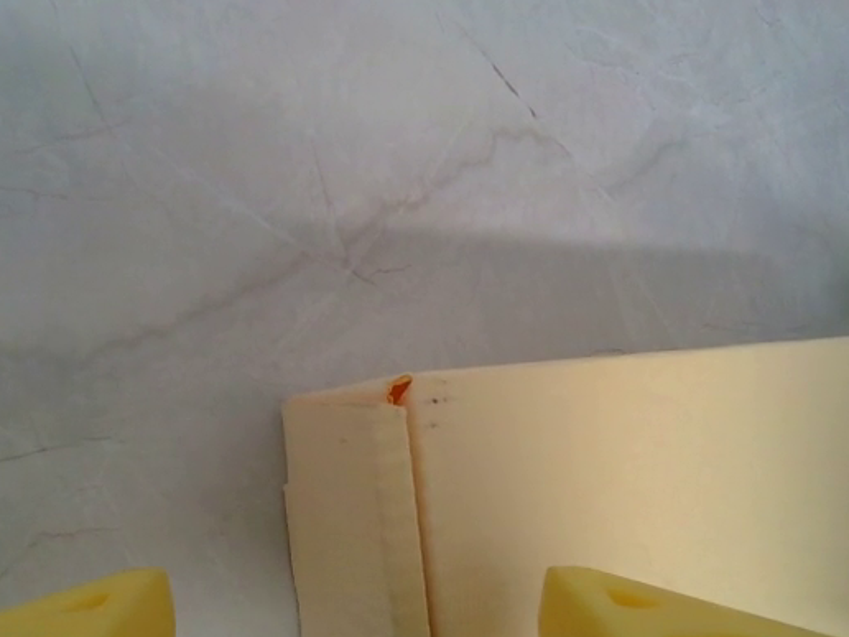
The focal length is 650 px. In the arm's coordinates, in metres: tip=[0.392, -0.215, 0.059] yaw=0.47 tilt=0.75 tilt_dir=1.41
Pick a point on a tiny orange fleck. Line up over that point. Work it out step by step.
Tiny orange fleck: pixel (395, 395)
Where the gripper would land: (353, 601)
Gap right in the image ~ 0.005 m
Gap up in the image ~ 0.029 m
Image right, in the arm's axes = (cos(yaw), sin(yaw)) = (cos(0.47), sin(0.47)) = (0.892, 0.453)
Image up, in the arm's axes = (-sin(yaw), cos(yaw)) = (-0.453, 0.892)
Move = gap right * image right + gap up * image up = 0.005 * (0.892, 0.453) + 0.029 * (-0.453, 0.892) = (-0.009, 0.028) m
Target = tip + move = (0.392, -0.215) + (-0.009, 0.028) = (0.383, -0.187) m
Distance to move = sqrt((-0.009)**2 + 0.028**2) = 0.029 m
Lined up already (within 0.02 m)? 0.029 >= 0.02, so no
